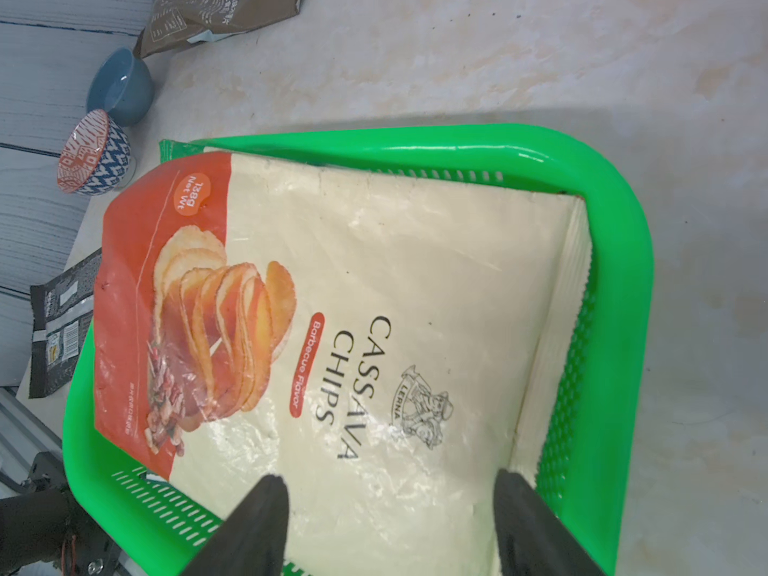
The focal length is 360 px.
the green basket at (157, 523) vertical offset from gripper line, end-effector frame: 14 cm down.
sideways alignment to the cream-and-orange chips bag at (336, 317): 3 cm left.
TCP lateral offset to the green basket at (157, 523): 15 cm left.
remaining gripper advance to the cream-and-orange chips bag at (336, 317): 9 cm.
fingertips to the green basket at (157, 523) along approach axis: 7 cm.
